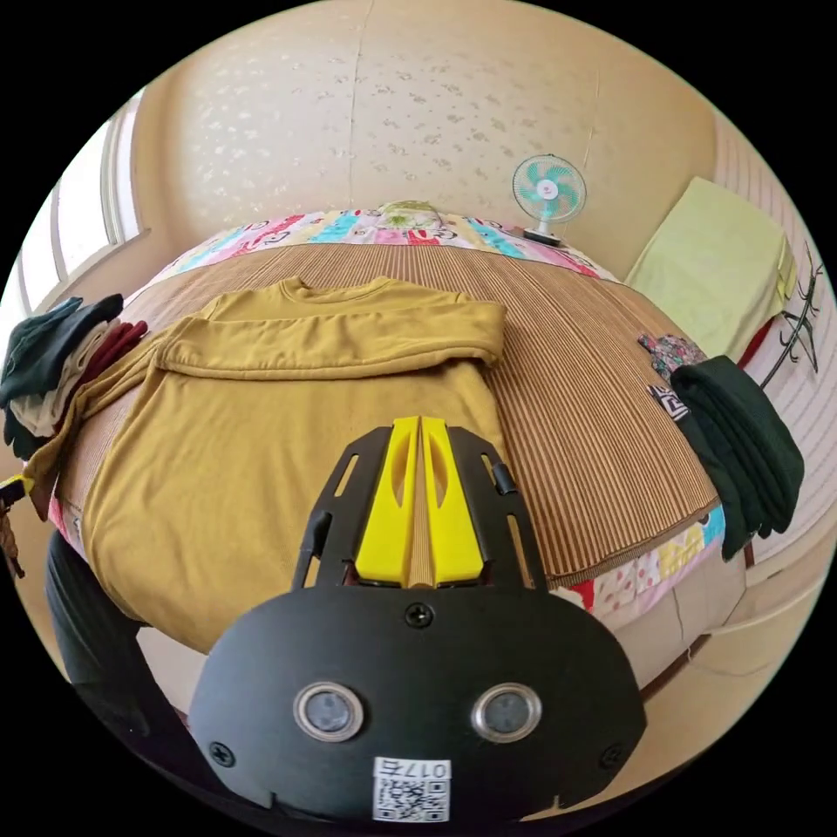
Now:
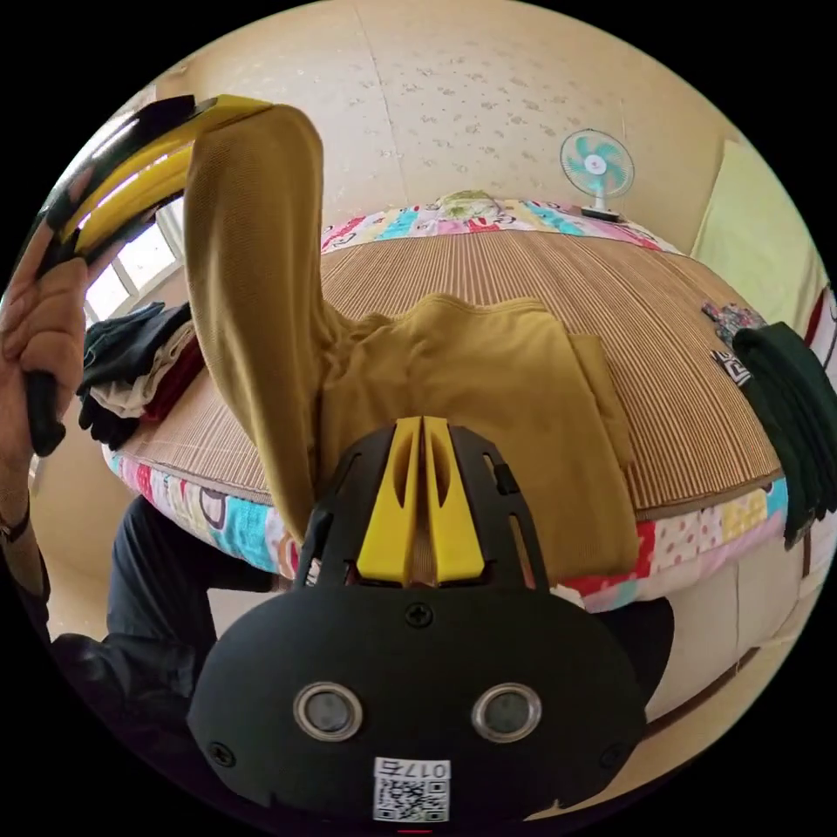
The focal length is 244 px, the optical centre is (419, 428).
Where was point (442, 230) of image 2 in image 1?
[379, 239]
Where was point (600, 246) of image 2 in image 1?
[539, 271]
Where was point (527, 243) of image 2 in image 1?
[466, 262]
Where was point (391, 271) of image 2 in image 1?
[318, 279]
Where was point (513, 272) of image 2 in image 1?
[448, 292]
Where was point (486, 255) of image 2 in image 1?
[422, 271]
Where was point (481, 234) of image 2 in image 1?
[419, 248]
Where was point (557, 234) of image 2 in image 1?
[497, 255]
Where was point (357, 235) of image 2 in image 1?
[290, 235]
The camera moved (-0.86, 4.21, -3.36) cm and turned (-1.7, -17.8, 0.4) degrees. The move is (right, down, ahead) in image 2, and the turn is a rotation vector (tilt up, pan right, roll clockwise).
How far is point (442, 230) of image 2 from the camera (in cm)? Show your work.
Match in image 1: (379, 239)
Lens distortion: too large to triangulate
Estimated depth ≈ 76.4 cm
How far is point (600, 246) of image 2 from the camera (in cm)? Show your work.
Match in image 1: (539, 271)
Lens distortion: too large to triangulate
Estimated depth ≈ 53.5 cm
